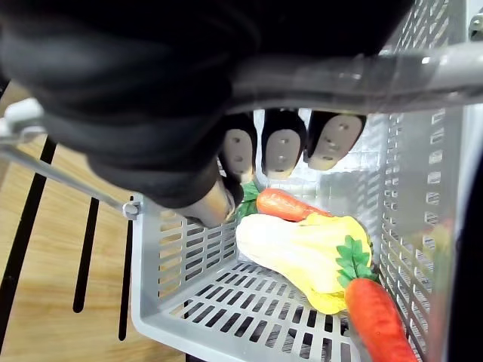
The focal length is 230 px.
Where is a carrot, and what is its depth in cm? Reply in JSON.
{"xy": [269, 197], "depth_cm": 32.6}
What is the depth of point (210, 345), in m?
0.210
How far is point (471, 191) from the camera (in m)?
0.113
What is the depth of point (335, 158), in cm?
9.9
